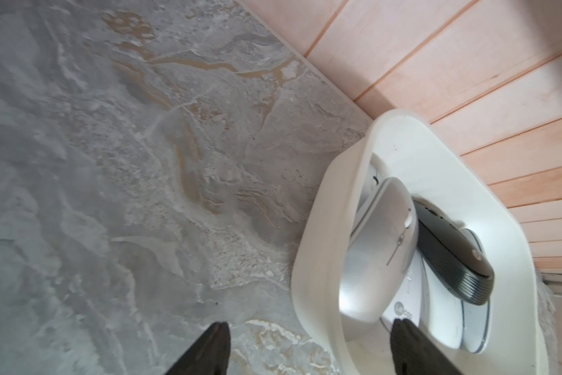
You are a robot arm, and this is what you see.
Vertical gripper aim correction toward the white storage box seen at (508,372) (wrist cam)	down
sideways offset of the white storage box from fingertips	6.5in right
lateral correction for the silver oval plastic mouse seen at (383,239)	right
the black mouse seen at (457,261) left or right of hand	right
